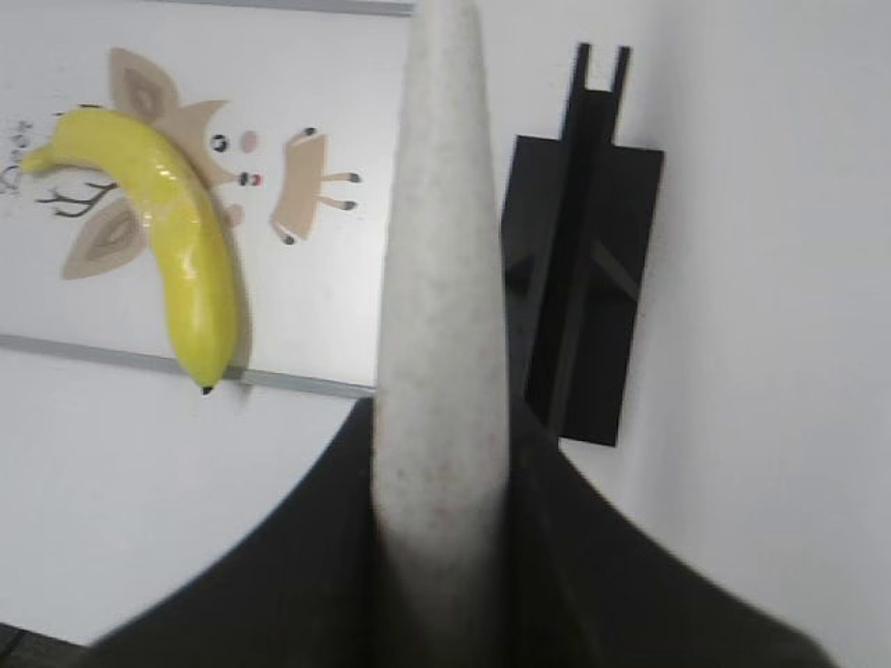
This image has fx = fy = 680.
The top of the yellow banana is 38 mm above the tabletop.
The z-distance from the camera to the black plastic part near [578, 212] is 241 mm.
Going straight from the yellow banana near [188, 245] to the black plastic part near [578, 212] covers 213 mm.
